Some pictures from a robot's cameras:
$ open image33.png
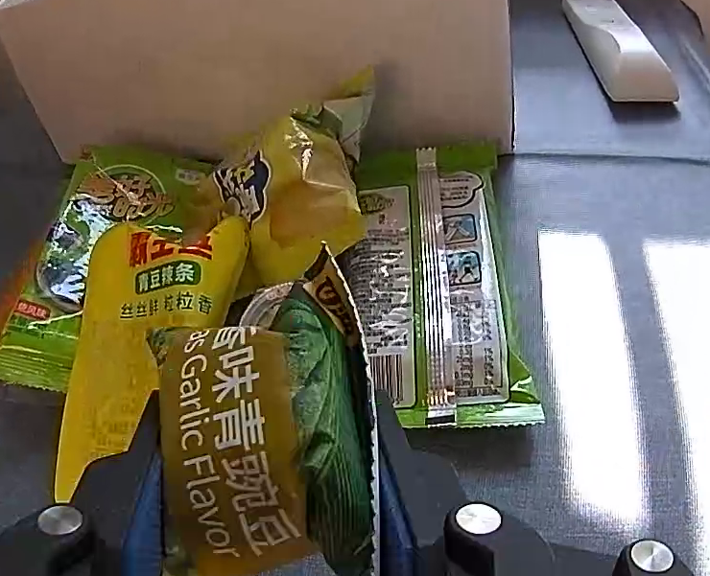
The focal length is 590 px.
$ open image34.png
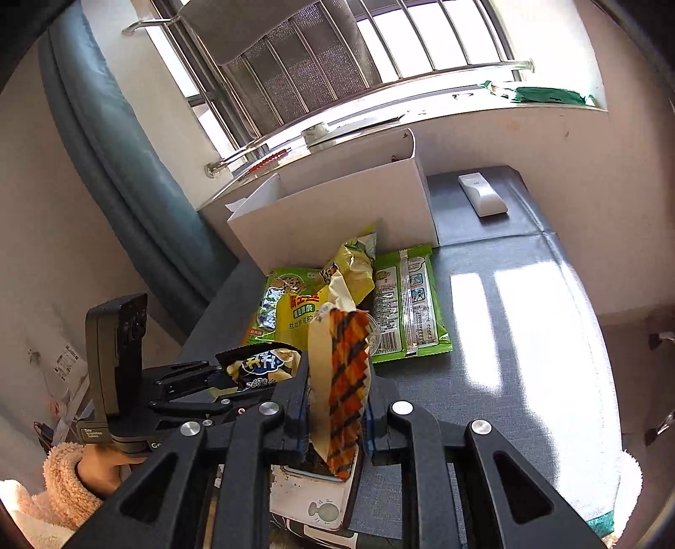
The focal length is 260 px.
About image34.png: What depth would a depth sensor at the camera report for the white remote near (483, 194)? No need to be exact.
It's about 301 millimeters away.

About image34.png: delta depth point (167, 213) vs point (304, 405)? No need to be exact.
547 millimeters.

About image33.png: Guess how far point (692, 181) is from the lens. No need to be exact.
It's 266 millimeters away.

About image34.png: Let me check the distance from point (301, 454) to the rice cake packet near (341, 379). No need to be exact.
Estimated: 27 millimeters.

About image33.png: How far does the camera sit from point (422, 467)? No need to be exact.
Point (422, 467) sits about 92 millimeters away.

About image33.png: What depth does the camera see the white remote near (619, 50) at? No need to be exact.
The white remote near (619, 50) sits about 310 millimeters away.

